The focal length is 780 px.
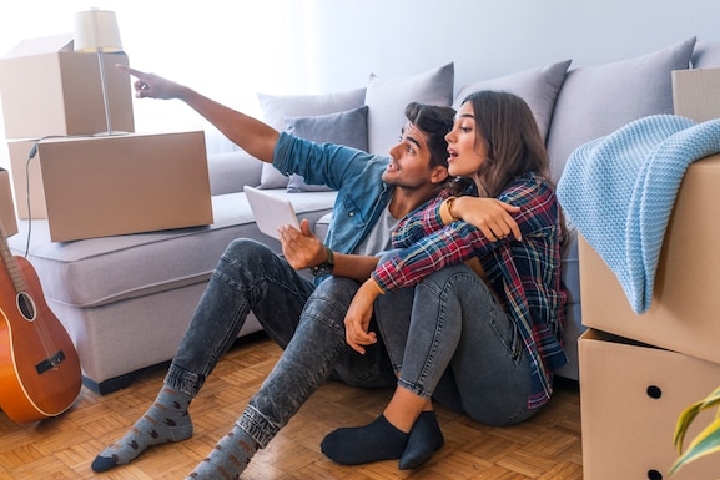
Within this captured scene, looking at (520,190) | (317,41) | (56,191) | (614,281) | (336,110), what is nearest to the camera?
(614,281)

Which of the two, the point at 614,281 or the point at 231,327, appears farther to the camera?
the point at 231,327

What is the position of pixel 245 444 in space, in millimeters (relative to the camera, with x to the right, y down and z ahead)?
(-208, 371, 1425)

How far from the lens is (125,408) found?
1.96 metres

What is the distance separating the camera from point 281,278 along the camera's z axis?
1722 millimetres

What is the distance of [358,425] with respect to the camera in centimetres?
175

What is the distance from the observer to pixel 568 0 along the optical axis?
260 cm

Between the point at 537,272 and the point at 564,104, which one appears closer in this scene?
the point at 537,272

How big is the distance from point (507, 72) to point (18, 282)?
181 centimetres

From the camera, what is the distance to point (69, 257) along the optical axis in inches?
77.8

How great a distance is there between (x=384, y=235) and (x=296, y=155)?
0.29m

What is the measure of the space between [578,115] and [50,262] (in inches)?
58.5

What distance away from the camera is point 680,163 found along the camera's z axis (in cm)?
97

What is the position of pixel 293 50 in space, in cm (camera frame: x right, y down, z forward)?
(-31, -89, 367)

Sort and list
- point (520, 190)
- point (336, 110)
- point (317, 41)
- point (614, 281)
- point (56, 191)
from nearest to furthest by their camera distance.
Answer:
point (614, 281), point (520, 190), point (56, 191), point (336, 110), point (317, 41)

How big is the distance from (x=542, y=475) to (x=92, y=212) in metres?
1.30

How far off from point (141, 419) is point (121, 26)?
6.65ft

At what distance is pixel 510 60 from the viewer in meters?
2.82

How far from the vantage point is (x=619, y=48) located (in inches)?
98.4

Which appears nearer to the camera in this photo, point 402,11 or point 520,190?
point 520,190

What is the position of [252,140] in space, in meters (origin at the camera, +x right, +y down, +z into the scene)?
(-0.25, -0.24, 1.85)

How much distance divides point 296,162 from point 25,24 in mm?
1679

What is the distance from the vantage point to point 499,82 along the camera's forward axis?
2.46 metres
